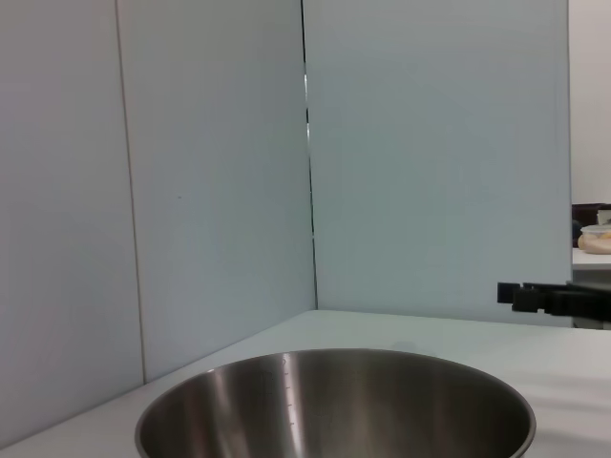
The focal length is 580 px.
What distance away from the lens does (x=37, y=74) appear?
543mm

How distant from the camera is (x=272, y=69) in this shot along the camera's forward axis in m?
0.893

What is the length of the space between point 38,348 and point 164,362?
17.1cm

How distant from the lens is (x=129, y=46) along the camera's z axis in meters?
0.642

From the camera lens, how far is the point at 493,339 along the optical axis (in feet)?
2.502

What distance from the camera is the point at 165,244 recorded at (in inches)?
27.08

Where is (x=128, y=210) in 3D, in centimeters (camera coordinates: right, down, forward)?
(-18.7, -2.3, 63.9)

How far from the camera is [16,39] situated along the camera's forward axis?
0.524 meters

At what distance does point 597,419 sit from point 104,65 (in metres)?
0.578

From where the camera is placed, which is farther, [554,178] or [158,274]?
[554,178]

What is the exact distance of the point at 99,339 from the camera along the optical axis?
60.5cm

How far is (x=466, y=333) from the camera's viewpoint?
31.38 inches

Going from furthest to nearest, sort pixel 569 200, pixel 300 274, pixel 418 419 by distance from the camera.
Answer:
pixel 300 274, pixel 569 200, pixel 418 419

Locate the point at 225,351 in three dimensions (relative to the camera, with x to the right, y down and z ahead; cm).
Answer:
(-9.6, 15.8, 76.5)

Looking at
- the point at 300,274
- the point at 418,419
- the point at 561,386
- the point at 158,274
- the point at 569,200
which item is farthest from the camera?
the point at 300,274

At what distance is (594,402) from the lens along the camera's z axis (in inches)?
21.30

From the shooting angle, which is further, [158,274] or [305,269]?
[305,269]

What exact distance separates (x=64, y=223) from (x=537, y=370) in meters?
0.515

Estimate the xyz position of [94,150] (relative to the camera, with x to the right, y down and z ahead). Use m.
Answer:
(-0.209, -0.083, 0.599)

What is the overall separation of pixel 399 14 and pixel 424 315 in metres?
0.461

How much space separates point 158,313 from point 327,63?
508mm

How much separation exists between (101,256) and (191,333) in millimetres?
173

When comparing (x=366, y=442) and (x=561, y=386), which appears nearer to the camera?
(x=366, y=442)
